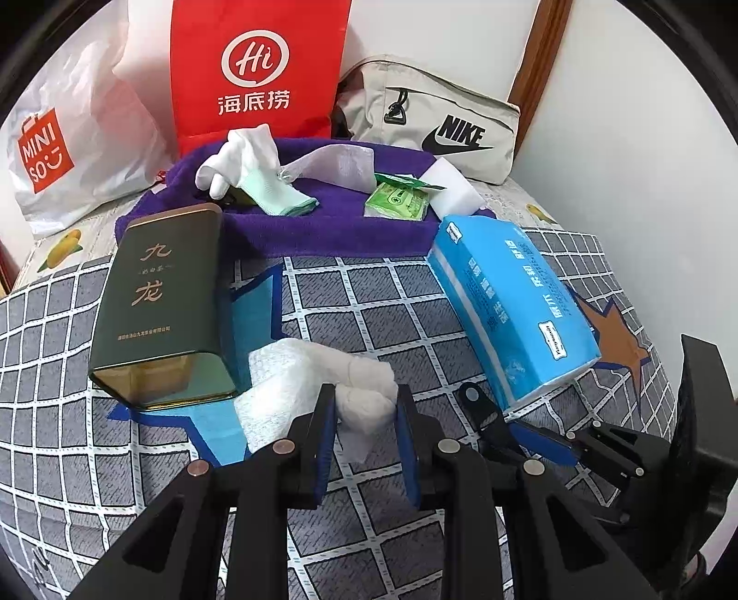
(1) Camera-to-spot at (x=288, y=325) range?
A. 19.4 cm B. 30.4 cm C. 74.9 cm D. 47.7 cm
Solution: A
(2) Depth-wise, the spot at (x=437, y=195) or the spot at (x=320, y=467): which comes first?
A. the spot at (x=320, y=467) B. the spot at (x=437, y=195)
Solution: A
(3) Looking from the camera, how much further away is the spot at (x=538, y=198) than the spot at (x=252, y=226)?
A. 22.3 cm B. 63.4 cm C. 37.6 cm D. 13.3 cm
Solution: C
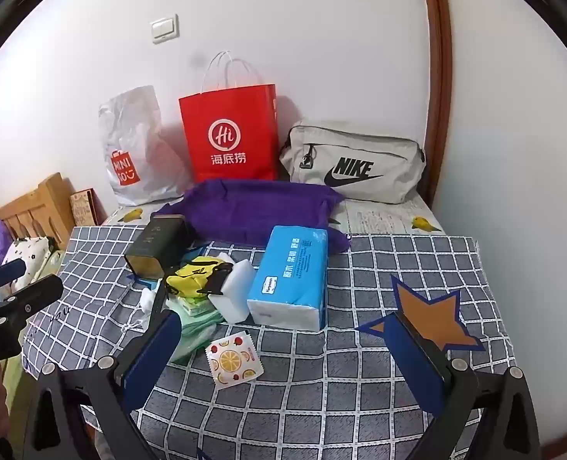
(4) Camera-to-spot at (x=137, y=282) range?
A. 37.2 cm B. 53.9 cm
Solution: A
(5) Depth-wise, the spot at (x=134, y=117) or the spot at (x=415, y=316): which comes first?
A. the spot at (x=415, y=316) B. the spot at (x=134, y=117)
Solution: A
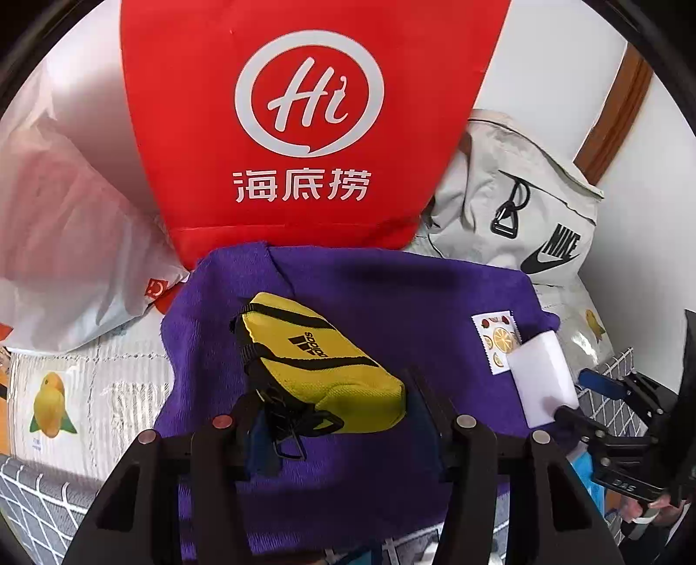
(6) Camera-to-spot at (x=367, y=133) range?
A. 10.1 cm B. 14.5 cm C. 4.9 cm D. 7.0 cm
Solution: B
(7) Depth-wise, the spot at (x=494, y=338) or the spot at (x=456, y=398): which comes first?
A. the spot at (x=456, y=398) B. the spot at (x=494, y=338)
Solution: A
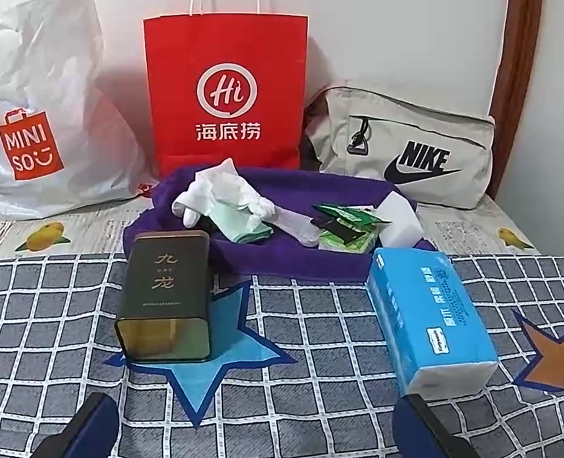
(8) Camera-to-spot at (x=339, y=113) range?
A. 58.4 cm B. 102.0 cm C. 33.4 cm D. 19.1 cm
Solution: A
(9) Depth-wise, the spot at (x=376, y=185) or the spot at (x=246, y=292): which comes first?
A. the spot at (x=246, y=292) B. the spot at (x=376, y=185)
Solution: A
